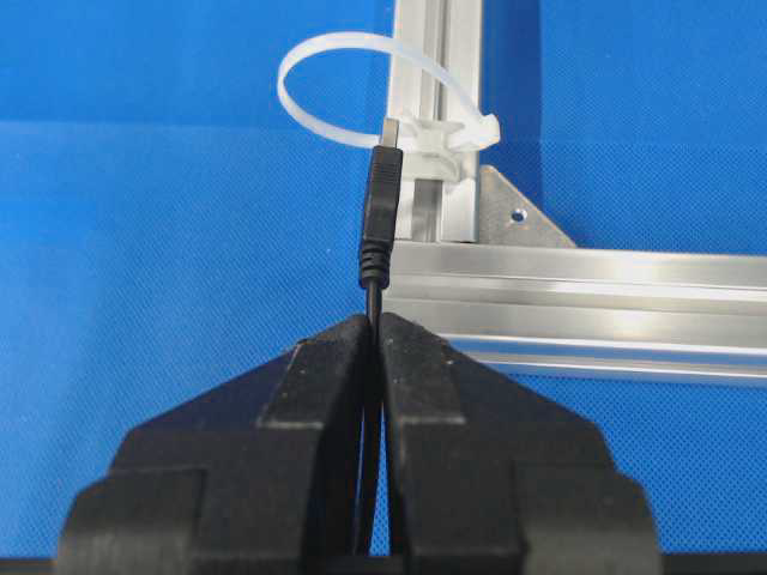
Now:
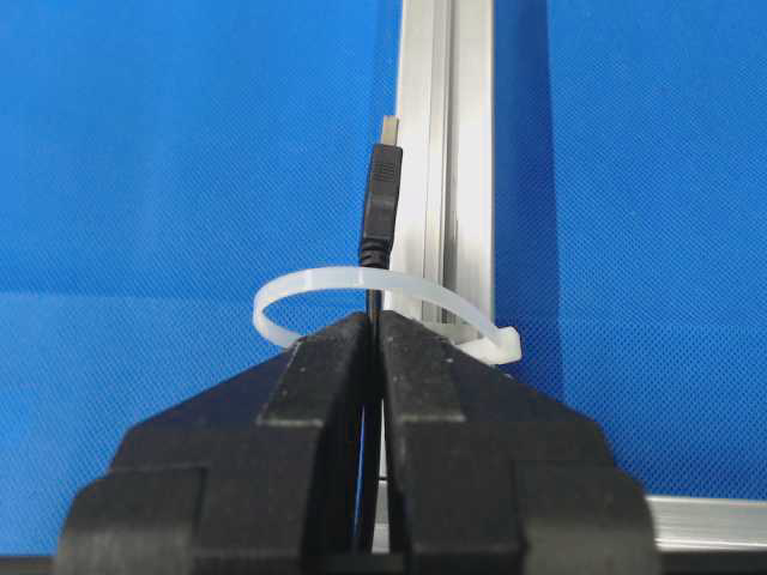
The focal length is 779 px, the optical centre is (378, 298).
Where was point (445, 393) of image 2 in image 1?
on the gripper
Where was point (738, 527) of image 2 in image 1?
[678, 276]
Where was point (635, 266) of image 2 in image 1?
[608, 99]
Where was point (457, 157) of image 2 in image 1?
[454, 0]
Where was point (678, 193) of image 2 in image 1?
[649, 40]
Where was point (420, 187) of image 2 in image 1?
[421, 23]
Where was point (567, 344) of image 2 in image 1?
[546, 160]
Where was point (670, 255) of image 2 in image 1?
[639, 90]
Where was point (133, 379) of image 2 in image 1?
[177, 187]
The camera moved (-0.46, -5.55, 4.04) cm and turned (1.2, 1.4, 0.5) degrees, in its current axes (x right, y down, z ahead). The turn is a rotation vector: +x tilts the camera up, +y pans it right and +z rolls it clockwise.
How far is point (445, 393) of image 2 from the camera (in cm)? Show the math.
Match in image 1: it moves with the camera, so can't triangulate
Depth by eye ≈ 9.6 cm
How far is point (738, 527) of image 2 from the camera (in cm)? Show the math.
Match in image 1: (678, 276)
Lens distortion: small
Corrected for the turn = (678, 276) rotated by (-1.2, -1.4, -0.5) degrees = (656, 290)
Shift in y = 290 - 527 = -237 px
Pixels from centre = 290 - 298 = -8 px
Depth = (focal length * move down - pixels from centre * move ahead) / shift = (779 * (-5.55) - (-8) * 4.04) / (-237) = (-4323.45 - (-32.32)) / (-237) = -4291.13 / (-237) = 18.1 cm
